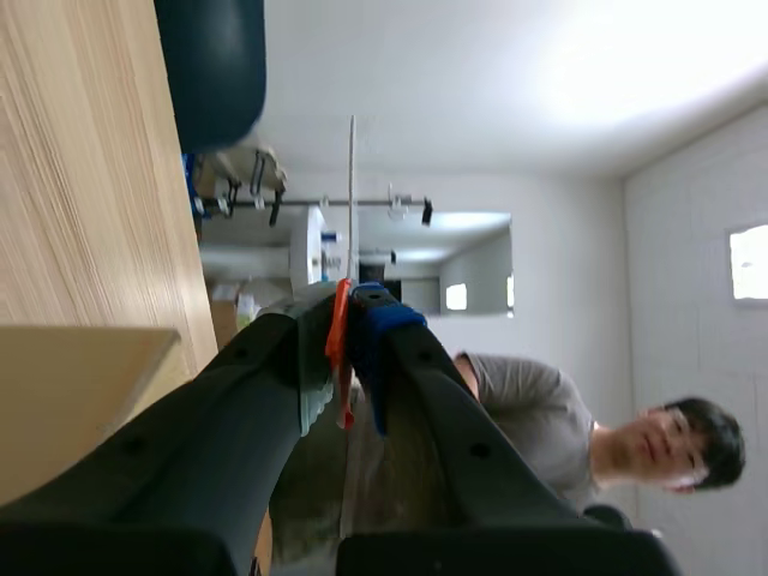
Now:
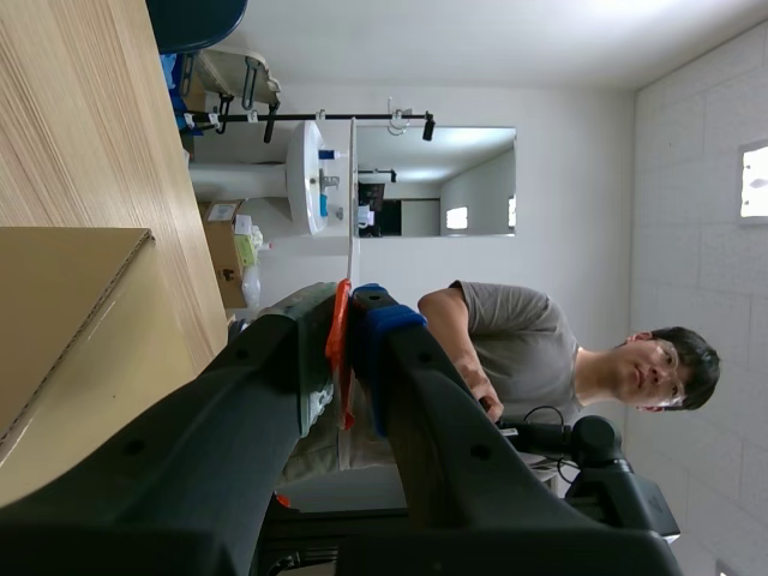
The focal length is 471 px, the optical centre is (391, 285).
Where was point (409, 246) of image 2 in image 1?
hidden
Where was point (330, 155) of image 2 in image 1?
[332, 238]
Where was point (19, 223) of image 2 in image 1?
[47, 311]
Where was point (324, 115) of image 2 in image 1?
[327, 201]
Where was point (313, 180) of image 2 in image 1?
[316, 261]
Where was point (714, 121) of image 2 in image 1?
[699, 207]
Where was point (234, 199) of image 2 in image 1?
[238, 280]
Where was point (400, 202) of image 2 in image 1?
[400, 282]
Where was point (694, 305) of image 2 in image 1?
[698, 385]
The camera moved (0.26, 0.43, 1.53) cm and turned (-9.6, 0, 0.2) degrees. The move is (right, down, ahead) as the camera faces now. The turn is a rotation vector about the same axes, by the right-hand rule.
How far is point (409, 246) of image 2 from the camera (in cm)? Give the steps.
In image 1: hidden, so can't triangulate
Depth by eye ≈ 249.3 cm
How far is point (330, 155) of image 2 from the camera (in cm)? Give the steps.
In image 1: (332, 238)
Lens distortion: small
With the camera's turn undone = (332, 238) rotated by (9.6, 0, -0.2) degrees = (330, 156)
Shift in y = 156 - 155 = 1 px, too small to triangulate
Depth by eye ≈ 233.6 cm
